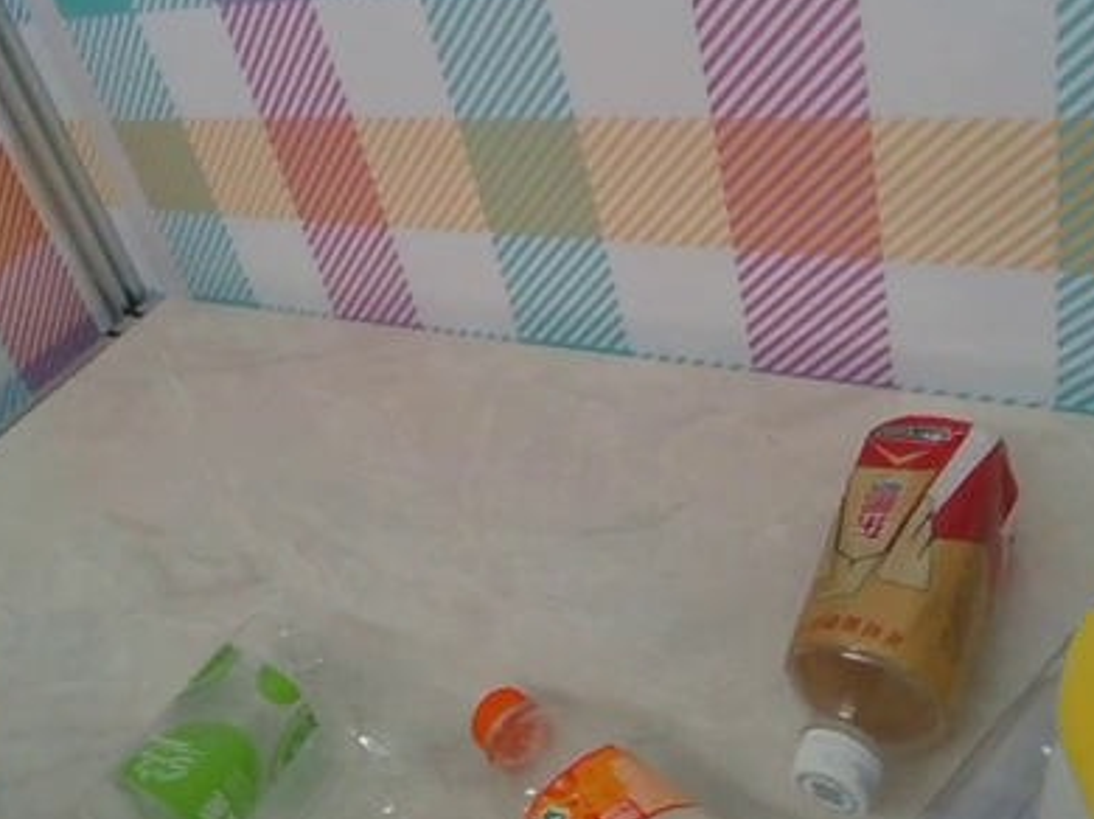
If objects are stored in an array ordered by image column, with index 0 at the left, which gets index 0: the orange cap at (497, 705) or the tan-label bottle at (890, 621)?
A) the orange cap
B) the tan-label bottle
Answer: A)
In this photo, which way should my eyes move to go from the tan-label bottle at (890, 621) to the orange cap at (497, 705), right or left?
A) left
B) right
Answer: A)
